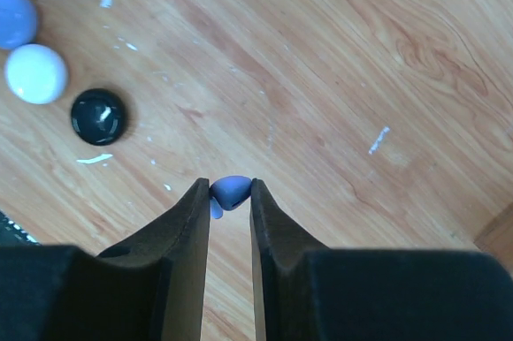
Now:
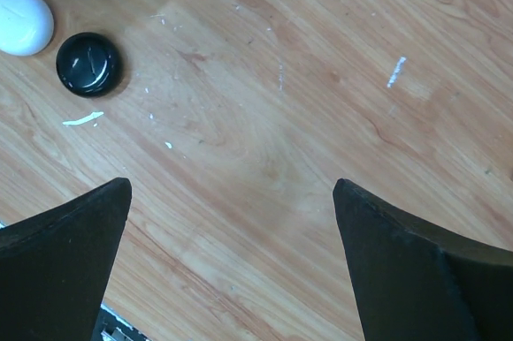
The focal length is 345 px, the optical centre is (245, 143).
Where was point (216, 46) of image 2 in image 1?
[212, 104]
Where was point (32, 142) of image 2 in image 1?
[52, 174]
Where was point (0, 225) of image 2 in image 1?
[28, 238]
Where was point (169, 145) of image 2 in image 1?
[168, 187]
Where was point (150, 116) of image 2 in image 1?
[152, 161]
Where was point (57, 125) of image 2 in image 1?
[72, 161]
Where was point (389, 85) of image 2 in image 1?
[370, 151]
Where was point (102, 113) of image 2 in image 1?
[110, 155]
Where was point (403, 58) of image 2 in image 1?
[387, 128]
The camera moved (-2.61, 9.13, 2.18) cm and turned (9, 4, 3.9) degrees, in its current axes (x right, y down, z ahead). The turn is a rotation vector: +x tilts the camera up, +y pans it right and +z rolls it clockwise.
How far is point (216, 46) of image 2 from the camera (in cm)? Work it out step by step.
Match in image 1: (212, 104)
Lens distortion: small
With the camera's turn undone = (212, 104) rotated by (-9, -4, -3.9) degrees = (187, 161)
Parallax in y = 161 - 46 = 115 px
Pixels from centre = 161 - 143 = 18 px
Depth = (focal length * move down - pixels from centre * move ahead) / parallax = (345 * 9.13 - 18 * 2.18) / 115 = (3149.85 - 39.24) / 115 = 3110.61 / 115 = 27.0 cm
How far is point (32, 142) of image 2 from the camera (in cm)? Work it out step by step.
Match in image 1: (52, 174)
Lens distortion: small
With the camera's turn undone = (52, 174) rotated by (-9, -4, -3.9) degrees = (17, 248)
Parallax in y = 248 - 142 = 106 px
Pixels from centre = 248 - 143 = 105 px
Depth = (focal length * move down - pixels from centre * move ahead) / parallax = (345 * 9.13 - 105 * 2.18) / 106 = (3149.85 - 228.9) / 106 = 2920.95 / 106 = 27.6 cm
